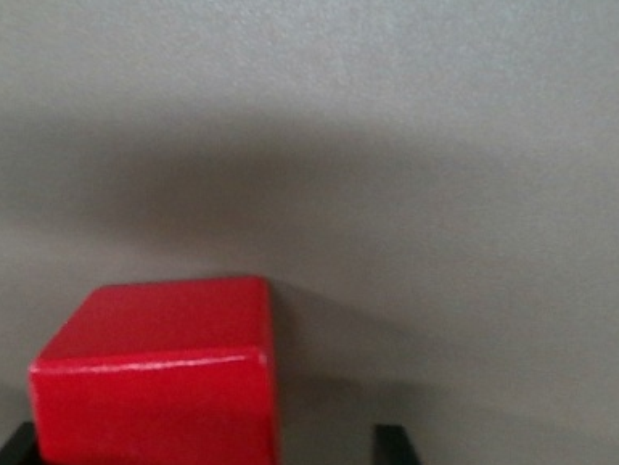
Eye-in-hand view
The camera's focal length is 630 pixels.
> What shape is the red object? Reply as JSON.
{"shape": "block"}
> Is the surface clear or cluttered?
mostly clear
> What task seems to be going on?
The gripper seems to be picking up or placing a red block.
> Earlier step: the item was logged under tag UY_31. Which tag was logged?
UY_31
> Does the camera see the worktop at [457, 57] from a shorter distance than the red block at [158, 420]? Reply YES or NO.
NO
